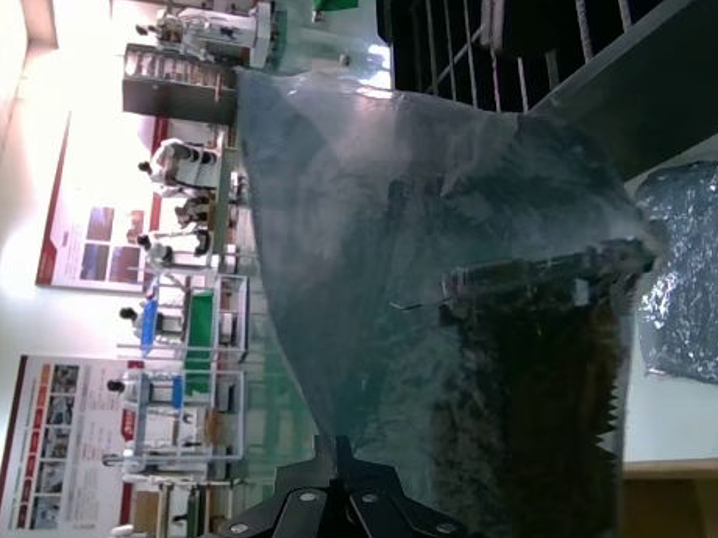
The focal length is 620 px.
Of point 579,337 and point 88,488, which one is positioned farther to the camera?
point 88,488

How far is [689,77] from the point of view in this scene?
0.402m

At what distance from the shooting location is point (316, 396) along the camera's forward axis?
7.48 inches

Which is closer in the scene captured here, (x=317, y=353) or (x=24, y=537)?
(x=317, y=353)

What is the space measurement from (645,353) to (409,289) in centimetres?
39.7

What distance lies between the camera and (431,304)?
0.202 metres

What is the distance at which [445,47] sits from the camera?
65.8 cm

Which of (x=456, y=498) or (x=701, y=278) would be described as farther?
(x=701, y=278)

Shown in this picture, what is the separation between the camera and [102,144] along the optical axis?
779.9 cm

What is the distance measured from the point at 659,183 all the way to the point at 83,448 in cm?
717.6

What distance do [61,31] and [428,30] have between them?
8674 mm

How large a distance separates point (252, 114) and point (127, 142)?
8423mm

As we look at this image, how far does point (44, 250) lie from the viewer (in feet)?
23.744

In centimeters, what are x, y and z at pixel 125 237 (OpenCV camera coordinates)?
(-297.2, -39.5, 757.8)

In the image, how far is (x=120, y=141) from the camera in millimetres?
7875

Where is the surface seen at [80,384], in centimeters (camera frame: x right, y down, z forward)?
(-317.2, 131.9, 680.1)

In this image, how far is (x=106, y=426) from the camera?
262.65 inches

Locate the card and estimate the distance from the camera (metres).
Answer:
(539, 431), 0.217 metres
